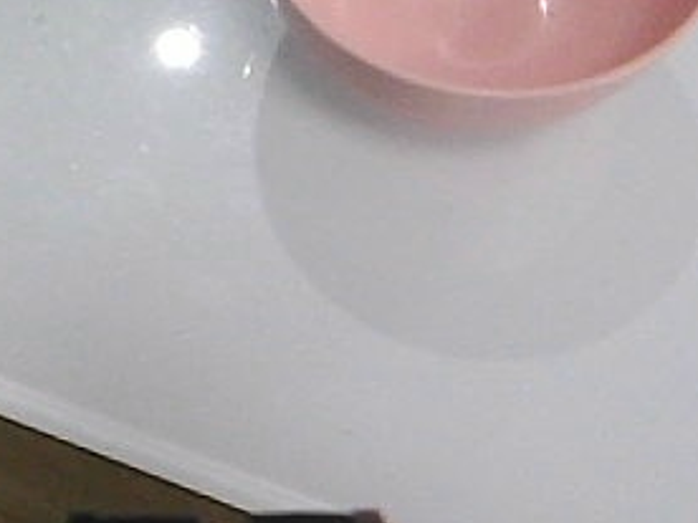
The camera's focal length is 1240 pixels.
The distance between the lens and the point at (691, 486) is 353 mm.
Measured from the camera, the point at (418, 69) is 388 mm away.
The distance from the camera to the point at (547, 147) is 394 mm.
